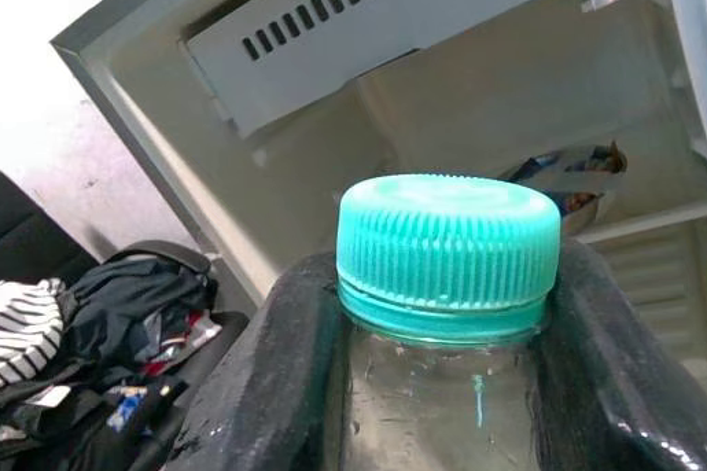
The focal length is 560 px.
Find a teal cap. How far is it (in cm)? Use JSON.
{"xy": [449, 239], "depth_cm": 6.7}
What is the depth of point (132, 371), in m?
1.02
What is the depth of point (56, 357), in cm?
100.9
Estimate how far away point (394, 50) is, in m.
0.43
